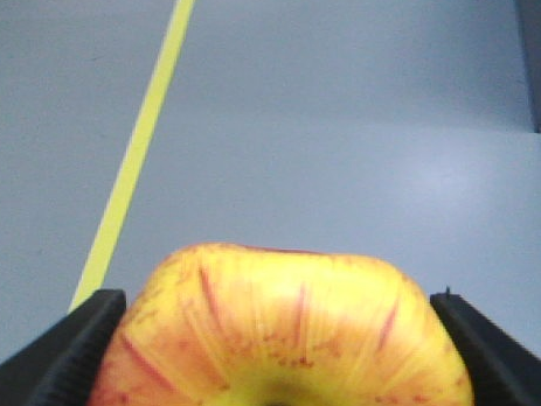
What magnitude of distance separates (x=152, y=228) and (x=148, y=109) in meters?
0.402

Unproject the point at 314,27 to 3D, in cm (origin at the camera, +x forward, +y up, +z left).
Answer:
(166.7, 51.2, -12.9)

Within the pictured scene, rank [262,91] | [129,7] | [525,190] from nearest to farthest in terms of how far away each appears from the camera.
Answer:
[525,190] < [262,91] < [129,7]

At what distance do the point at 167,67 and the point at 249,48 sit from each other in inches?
9.78

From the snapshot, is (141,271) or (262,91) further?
(262,91)

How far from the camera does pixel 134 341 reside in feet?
0.326

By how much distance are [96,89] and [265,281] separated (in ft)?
5.654

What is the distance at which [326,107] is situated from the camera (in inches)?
58.75

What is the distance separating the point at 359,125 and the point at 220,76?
0.446 m

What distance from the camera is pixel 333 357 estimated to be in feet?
0.320

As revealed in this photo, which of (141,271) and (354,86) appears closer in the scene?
(141,271)

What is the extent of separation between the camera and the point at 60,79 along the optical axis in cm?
176.5

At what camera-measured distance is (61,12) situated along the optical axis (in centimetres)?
195.8

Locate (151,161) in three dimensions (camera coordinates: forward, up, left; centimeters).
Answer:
(151.8, 11.0, 31.1)

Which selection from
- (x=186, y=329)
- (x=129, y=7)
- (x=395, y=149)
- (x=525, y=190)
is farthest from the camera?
(x=129, y=7)

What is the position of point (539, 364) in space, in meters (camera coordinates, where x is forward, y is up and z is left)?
(0.097, -0.027, -0.045)

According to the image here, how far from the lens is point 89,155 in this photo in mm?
1568

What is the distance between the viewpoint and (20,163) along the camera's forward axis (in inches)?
63.11

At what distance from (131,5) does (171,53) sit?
0.302 meters

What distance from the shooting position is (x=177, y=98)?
64.01 inches

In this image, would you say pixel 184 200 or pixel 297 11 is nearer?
pixel 184 200

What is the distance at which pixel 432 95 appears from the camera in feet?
4.736
